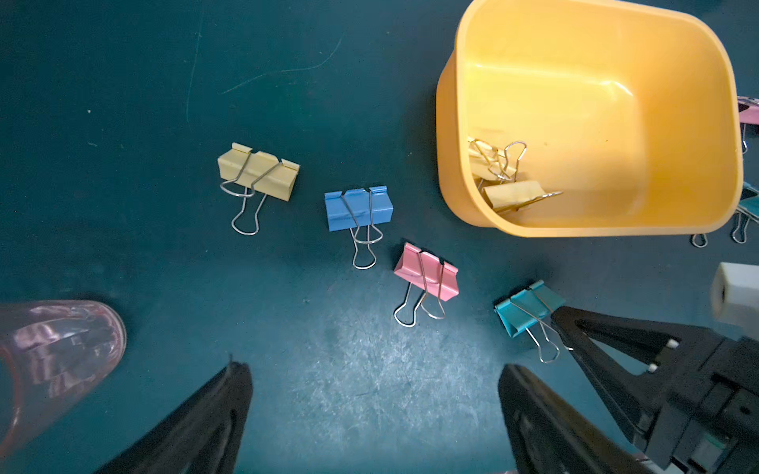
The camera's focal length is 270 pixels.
To line up with the pink binder clip at pixel (420, 267), the gripper must shift right.
The left/right displacement of the teal binder clip at pixel (523, 311) relative to the tool tip is 13 centimeters to the right.
The side-to-side move that centers the gripper on the blue clip at pixel (341, 221) is 3 centimeters to the left.
The gripper's remaining advance to be level with the pink binder clip at pixel (420, 267) is 12 centimeters.
Looking down the gripper's axis, the fingertips are behind the teal binder clip at pixel (523, 311) by 11 centimeters.
